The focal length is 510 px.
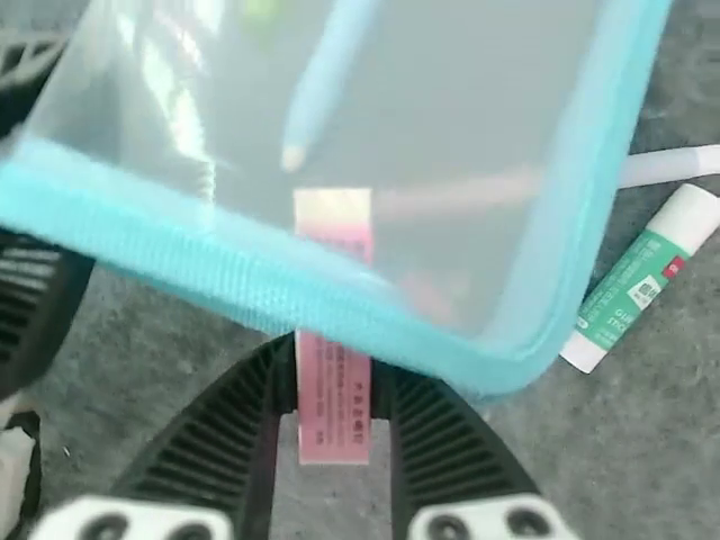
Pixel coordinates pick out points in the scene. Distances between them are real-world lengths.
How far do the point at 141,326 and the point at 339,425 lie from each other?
5.20 inches

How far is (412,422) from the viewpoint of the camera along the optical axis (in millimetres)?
96

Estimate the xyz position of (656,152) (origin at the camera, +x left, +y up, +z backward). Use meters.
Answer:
(-0.112, 0.046, -0.199)

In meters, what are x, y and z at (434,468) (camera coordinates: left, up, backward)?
(-0.011, -0.033, -0.085)

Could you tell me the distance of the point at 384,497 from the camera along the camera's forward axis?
0.242m

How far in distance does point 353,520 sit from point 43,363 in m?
0.188

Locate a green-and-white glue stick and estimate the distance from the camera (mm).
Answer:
(636, 282), 197 mm

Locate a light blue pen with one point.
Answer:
[339, 57]

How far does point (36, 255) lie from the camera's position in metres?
0.096

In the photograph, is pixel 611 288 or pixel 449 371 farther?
pixel 611 288

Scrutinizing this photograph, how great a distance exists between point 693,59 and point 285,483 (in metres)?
0.246

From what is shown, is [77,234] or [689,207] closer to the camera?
[77,234]

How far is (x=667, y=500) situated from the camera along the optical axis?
0.246m

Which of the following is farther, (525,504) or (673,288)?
(673,288)

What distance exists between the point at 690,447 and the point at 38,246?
0.270m

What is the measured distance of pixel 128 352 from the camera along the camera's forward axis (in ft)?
0.716

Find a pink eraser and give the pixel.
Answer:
[332, 406]

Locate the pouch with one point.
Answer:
(371, 147)

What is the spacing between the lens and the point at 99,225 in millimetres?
94

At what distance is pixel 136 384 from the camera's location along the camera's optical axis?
22.2cm

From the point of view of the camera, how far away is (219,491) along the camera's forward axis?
78 millimetres

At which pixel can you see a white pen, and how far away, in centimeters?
[675,168], 20.1 centimeters
